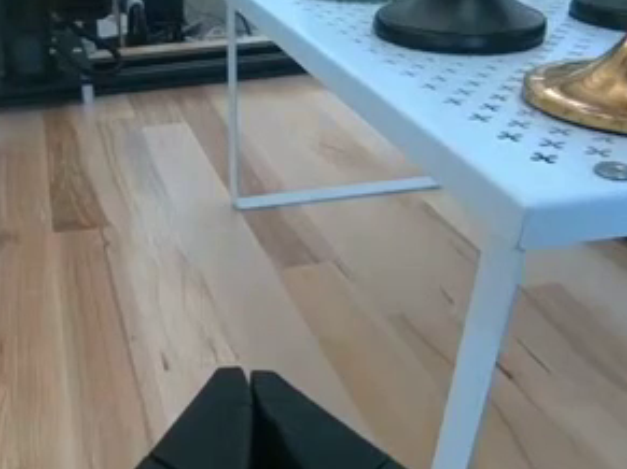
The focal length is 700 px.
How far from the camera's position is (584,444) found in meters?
0.329

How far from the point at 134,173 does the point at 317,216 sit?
15.8 centimetres

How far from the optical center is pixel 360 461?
0.073 metres

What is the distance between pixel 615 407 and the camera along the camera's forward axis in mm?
351

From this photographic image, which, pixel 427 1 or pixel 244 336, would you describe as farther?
pixel 244 336

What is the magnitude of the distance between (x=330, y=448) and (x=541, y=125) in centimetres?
16.7

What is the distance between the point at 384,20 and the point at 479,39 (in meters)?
0.041

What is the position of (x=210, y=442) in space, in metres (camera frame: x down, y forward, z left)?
(0.023, 0.075, 0.011)

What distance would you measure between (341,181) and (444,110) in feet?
1.038

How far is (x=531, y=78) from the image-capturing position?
0.245 metres

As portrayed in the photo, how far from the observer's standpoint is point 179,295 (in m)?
0.405

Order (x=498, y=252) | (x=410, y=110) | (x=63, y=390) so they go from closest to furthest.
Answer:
(x=498, y=252) → (x=410, y=110) → (x=63, y=390)

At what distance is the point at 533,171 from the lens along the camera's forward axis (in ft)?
0.632

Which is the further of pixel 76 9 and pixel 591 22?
pixel 76 9

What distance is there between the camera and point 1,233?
0.454m

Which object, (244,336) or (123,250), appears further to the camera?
(123,250)

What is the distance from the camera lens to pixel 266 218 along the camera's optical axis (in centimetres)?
49.1

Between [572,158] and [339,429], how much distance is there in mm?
139

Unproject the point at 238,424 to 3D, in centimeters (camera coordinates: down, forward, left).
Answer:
(2.2, 8.1, 0.9)

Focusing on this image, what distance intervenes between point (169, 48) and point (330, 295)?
49.6 centimetres

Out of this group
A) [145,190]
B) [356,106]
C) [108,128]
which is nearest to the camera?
[356,106]

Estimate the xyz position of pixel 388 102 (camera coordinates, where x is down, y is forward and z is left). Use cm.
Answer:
(-4.3, 23.9, -2.3)

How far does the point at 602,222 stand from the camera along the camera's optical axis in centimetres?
18.4
